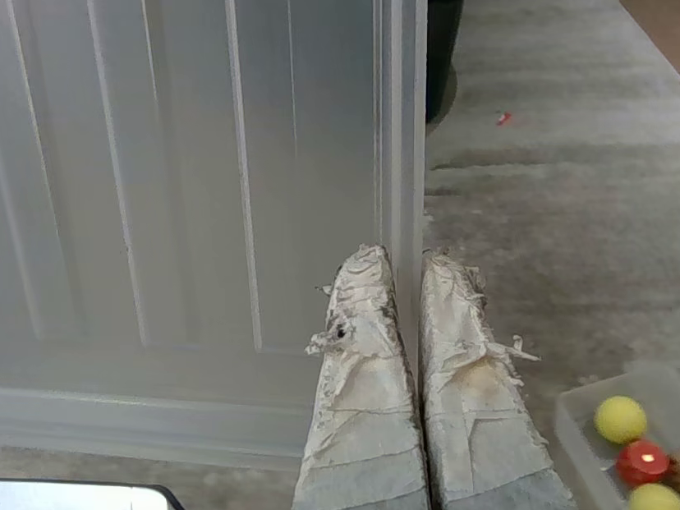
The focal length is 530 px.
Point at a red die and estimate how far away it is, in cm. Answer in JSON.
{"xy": [642, 461], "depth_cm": 68.2}
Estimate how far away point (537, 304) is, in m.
0.924
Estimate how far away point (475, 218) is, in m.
1.077
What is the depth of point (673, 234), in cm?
102.8
